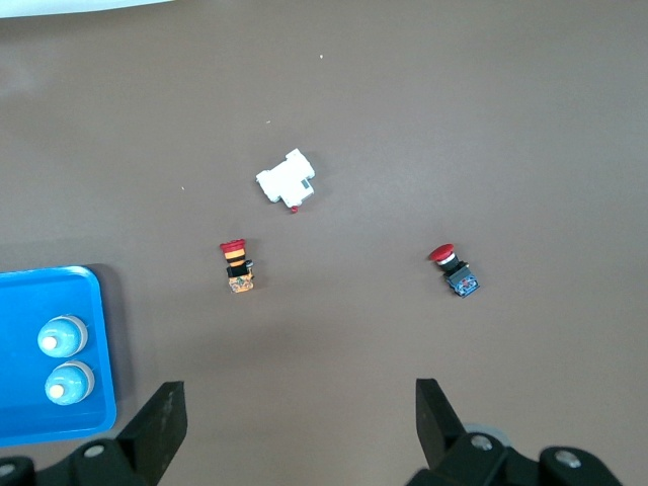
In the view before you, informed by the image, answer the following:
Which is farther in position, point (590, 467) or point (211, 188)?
point (211, 188)

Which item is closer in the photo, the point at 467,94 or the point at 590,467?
the point at 590,467

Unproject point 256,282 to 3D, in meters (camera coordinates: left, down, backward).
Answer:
(0.108, 0.060, -0.610)

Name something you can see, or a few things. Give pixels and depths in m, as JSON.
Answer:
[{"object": "tray", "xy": [20, 278], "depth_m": 0.576}]

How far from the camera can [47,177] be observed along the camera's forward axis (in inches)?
23.74

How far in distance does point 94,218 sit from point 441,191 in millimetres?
540

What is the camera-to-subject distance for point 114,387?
61.8cm

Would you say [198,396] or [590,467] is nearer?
[590,467]

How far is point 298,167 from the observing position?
0.568 m

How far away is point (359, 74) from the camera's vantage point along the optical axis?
595 mm

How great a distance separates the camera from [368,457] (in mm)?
624

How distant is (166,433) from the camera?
13.1 centimetres

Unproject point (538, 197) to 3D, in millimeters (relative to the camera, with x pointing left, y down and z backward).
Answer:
(-328, -72, -603)

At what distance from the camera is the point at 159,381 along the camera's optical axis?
0.618m

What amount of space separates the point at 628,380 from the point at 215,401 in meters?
0.655

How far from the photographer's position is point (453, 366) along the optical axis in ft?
2.021

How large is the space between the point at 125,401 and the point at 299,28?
643 millimetres

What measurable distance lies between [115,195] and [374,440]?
56.0 centimetres
